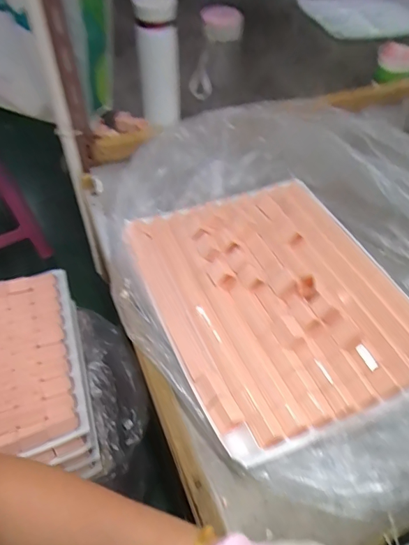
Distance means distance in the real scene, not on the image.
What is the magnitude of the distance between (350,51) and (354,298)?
829 millimetres

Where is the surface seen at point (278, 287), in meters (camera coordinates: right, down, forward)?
(0.092, 0.020, 0.520)

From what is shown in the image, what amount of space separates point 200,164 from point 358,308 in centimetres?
31.9

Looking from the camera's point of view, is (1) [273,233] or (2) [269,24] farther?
(2) [269,24]

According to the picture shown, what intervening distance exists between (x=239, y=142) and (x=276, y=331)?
359mm

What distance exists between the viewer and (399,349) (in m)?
0.470

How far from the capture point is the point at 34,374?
587mm

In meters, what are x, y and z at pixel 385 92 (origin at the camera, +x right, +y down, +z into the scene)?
(0.381, -0.377, 0.912)

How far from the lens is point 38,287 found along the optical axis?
0.706m

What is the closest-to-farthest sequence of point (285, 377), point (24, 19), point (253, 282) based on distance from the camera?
point (285, 377) < point (253, 282) < point (24, 19)

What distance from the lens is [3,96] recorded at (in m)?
0.732

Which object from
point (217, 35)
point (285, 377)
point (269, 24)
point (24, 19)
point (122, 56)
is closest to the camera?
point (285, 377)

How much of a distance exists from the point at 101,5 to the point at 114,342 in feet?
1.797

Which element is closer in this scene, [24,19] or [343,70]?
[24,19]

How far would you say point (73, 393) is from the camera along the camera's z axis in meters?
0.570

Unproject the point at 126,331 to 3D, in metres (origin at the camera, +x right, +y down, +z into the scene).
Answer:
(-0.096, 0.073, 0.506)

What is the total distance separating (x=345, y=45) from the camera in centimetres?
109.2

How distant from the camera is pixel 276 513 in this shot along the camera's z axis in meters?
0.404

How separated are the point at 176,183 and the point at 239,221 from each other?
12.5 cm

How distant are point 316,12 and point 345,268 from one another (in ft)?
3.400

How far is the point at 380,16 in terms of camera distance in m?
1.189

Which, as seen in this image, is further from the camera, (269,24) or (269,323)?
(269,24)

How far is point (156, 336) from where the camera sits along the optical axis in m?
0.504
